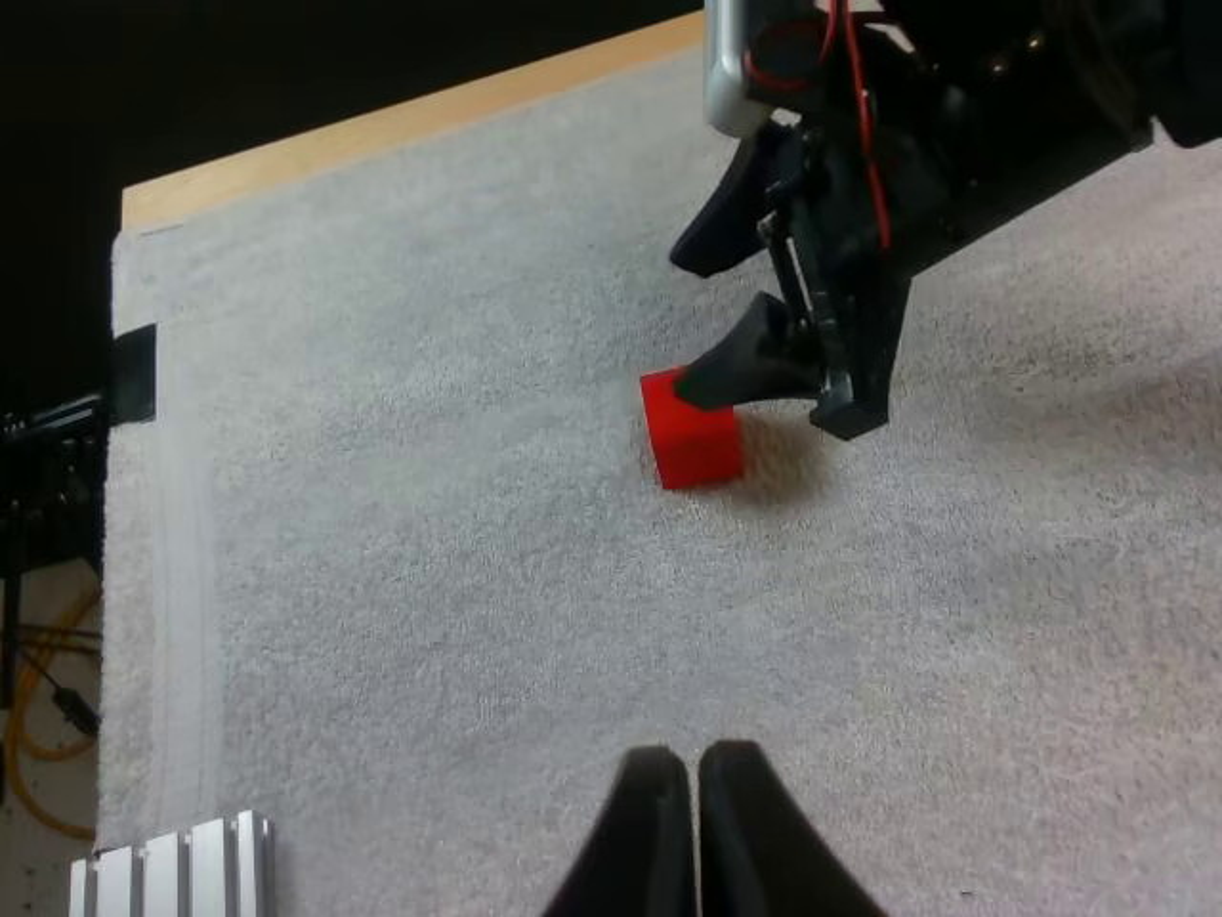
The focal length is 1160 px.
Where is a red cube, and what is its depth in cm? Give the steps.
Position in the image: (697, 444)
Edges: (649, 434), (735, 417)
Apparent span = sqrt((735 - 649)^2 + (434 - 417)^2) = 88 px
True span: about 3.8 cm
Distance = focal length * true span / apparent span = 1160 * 3.8 / 88 = 50.1 cm
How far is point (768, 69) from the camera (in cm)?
35.5
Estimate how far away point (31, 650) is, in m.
1.413
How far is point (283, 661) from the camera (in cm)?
52.1
